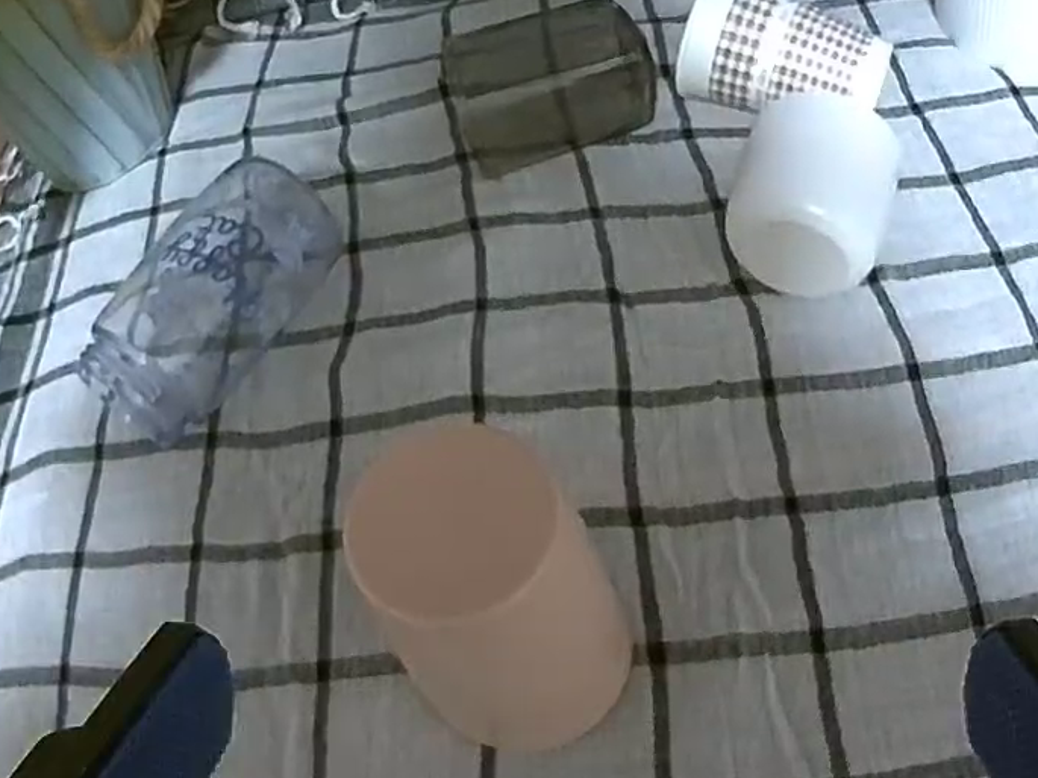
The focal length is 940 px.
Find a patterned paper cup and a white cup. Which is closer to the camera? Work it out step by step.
Patterned paper cup: pixel (755, 46), depth ≈ 41.2 cm
White cup: pixel (814, 182), depth ≈ 35.0 cm
Compare the depths: 35.0 < 41.2
Answer: white cup
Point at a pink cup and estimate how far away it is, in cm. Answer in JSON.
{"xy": [478, 572], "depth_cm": 22.1}
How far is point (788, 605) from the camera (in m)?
0.311
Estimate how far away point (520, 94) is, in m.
0.420
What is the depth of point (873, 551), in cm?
31.9
